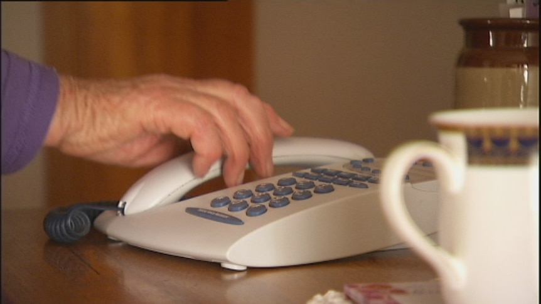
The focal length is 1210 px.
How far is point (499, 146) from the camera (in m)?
0.537
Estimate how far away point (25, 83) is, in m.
0.686
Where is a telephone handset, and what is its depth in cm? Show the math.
Pixel: (184, 178)
Edge pixels: (120, 199), (365, 148)
Size in pixels = √((365 − 120)² + (199 − 148)²) = 250 px
True size ≈ 17.5 cm
Distance = focal length × true size ÷ size in pixels = 1210 × 17.5 ÷ 250 = 84.7 cm
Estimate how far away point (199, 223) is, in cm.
76.4
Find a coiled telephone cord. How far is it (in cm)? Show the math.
Pixel: (74, 220)
Edge pixels: (45, 232), (118, 202)
Size in pixels = √((118 − 45)² + (232 − 202)²) = 79 px
True size ≈ 5.5 cm
Distance = focal length × true size ÷ size in pixels = 1210 × 5.5 ÷ 79 = 84.2 cm
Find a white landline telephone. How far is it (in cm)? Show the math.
Pixel: (272, 210)
Edge pixels: (96, 222), (435, 195)
Size in pixels = √((435 − 96)² + (222 − 195)²) = 340 px
True size ≈ 21.5 cm
Distance = focal length × true size ÷ size in pixels = 1210 × 21.5 ÷ 340 = 76.5 cm
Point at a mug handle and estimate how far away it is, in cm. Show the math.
Pixel: (401, 211)
Edge pixels: (408, 143), (447, 285)
Size in pixels = √((447 − 408)² + (285 − 143)²) = 147 px
True size ≈ 6.6 cm
Distance = focal length × true size ÷ size in pixels = 1210 × 6.6 ÷ 147 = 54.3 cm
